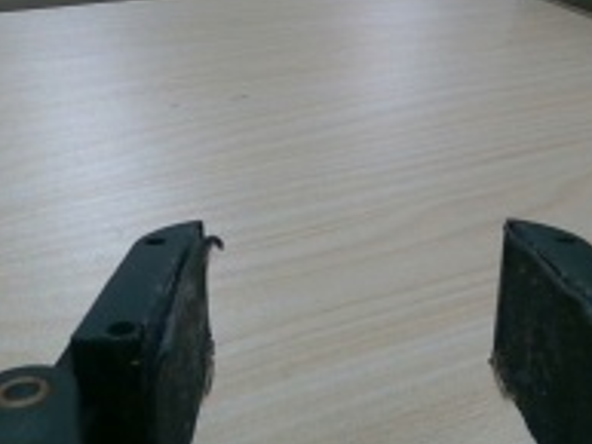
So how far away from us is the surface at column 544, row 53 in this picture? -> Around 40.1cm.
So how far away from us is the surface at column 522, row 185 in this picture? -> Around 26.8cm.
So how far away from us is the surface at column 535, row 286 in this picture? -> Around 8.8cm.
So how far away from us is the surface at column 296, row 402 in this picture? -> Around 17.3cm.
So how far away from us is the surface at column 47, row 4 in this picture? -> Around 148.9cm.
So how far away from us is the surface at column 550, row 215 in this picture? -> Around 24.9cm.
